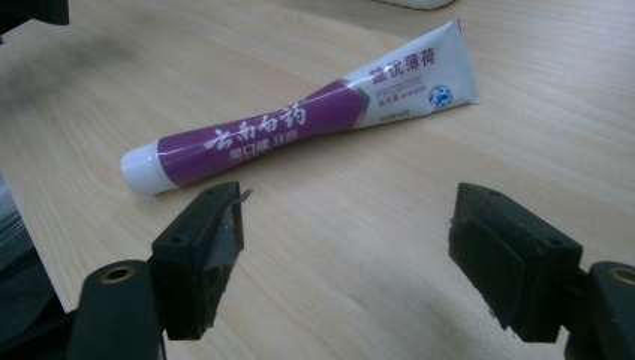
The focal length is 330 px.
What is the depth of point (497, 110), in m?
0.18
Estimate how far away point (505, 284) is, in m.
0.07
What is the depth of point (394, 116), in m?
0.18
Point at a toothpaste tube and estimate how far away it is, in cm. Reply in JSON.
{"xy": [415, 83], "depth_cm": 17.4}
